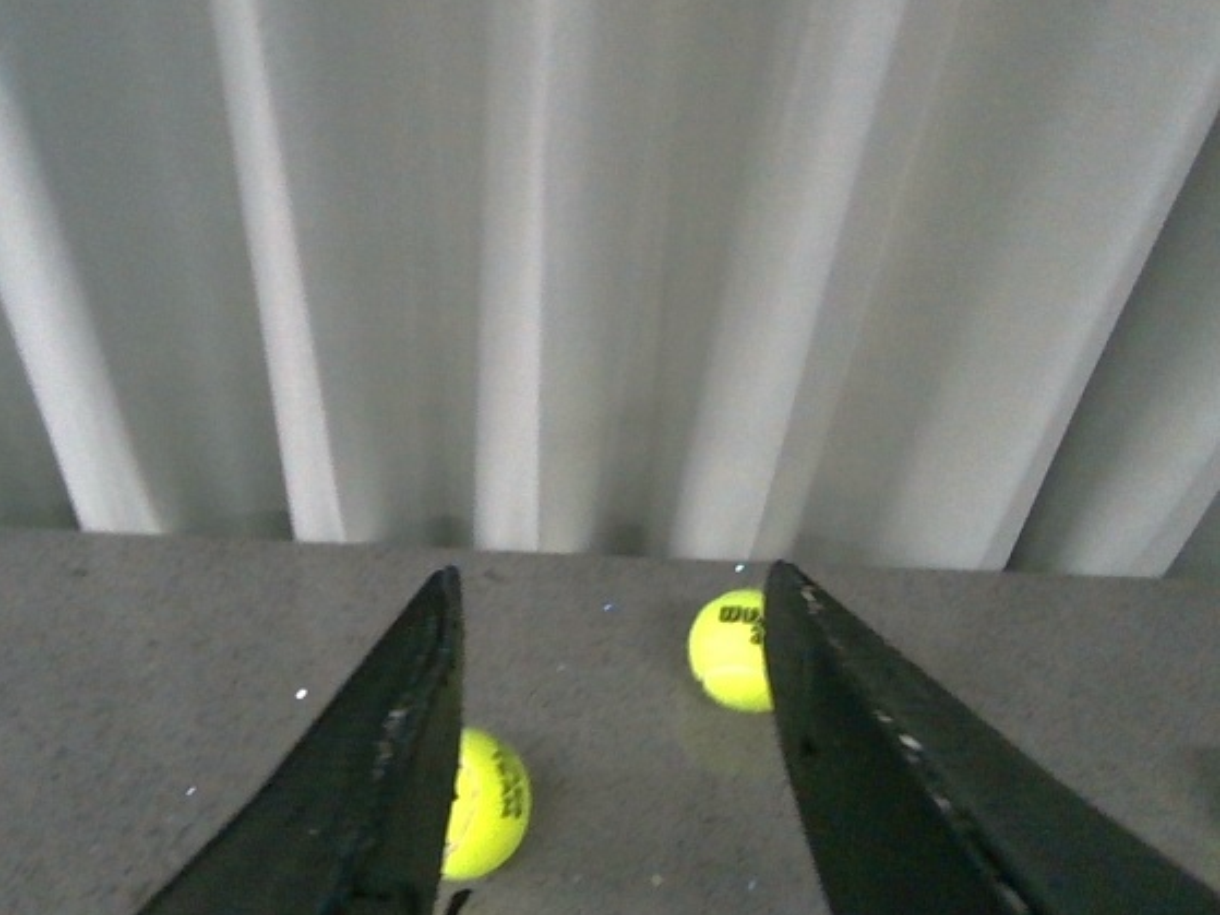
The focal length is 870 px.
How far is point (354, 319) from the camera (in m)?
0.523
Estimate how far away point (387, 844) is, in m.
0.070
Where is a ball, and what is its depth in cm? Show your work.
Position in the image: (489, 815)
Edges: (479, 877), (500, 741)
Size in pixels = √((500 - 479)² + (877 - 741)²) = 138 px
Physical size ≈ 6.1 cm
Depth = focal length × physical size / size in pixels = 870 × 6.1 / 138 = 38.5 cm
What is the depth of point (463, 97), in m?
0.454
